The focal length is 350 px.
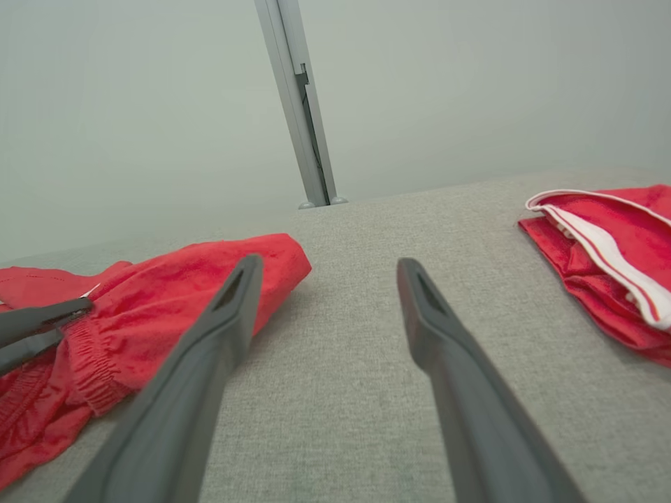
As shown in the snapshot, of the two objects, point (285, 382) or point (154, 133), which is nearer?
point (285, 382)

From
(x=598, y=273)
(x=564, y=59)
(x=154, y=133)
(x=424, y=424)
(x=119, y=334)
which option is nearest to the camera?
(x=424, y=424)

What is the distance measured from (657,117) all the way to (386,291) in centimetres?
68.0

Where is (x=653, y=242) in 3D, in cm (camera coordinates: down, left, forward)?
(-0.6, -21.4, 22.4)

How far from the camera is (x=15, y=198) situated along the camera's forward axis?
0.793 m

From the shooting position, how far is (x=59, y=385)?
0.631 feet

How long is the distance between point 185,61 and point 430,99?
0.446 meters

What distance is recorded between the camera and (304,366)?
21.1 cm

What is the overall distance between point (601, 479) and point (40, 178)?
1037 millimetres

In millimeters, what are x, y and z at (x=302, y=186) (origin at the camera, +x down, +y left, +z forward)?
(-138, 69, 713)

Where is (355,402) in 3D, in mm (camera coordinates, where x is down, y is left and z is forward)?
(81, -11, 186)

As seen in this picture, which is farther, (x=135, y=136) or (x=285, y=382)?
(x=135, y=136)

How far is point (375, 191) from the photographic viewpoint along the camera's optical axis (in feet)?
2.315

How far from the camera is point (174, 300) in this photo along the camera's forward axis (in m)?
0.212

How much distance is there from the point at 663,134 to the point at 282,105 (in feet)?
2.289

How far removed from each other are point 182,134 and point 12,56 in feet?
1.157

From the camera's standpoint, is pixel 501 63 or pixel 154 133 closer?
pixel 501 63

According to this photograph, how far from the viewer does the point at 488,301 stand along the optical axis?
229mm

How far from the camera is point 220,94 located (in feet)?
2.062

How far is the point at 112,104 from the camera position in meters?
0.655

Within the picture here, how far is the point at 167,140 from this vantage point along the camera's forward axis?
0.685 metres

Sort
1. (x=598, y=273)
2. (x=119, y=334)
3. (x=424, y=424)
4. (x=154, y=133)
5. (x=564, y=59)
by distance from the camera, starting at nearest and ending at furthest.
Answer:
(x=424, y=424) → (x=119, y=334) → (x=598, y=273) → (x=564, y=59) → (x=154, y=133)

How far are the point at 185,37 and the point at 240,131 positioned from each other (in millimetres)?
178
